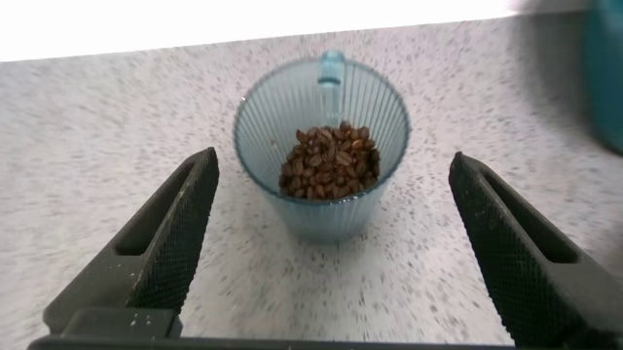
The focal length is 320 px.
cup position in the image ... x=326, y=210
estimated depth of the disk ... disk not found
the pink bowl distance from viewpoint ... no pink bowl in this image
